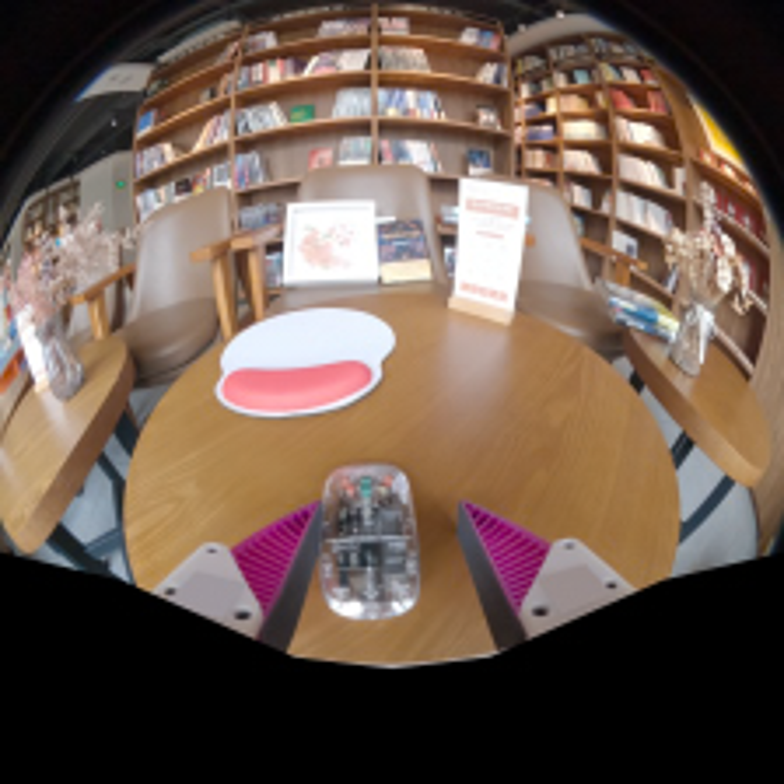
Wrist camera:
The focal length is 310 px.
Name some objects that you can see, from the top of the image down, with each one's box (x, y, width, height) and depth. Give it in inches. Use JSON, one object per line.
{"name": "book", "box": [308, 147, 24, 21], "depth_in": 61.4}
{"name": "book", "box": [466, 147, 28, 28], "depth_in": 61.4}
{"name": "beige leather chair", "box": [298, 164, 150, 123], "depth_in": 35.5}
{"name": "white sign stand", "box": [448, 178, 80, 144], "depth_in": 14.9}
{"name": "beige leather chair", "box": [518, 182, 105, 178], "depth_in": 37.9}
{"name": "beige leather chair", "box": [74, 189, 157, 196], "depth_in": 30.0}
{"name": "white framed picture", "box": [284, 200, 94, 87], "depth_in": 34.4}
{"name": "book", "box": [378, 220, 52, 64], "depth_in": 35.2}
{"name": "white mouse pad", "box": [214, 308, 182, 108], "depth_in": 14.4}

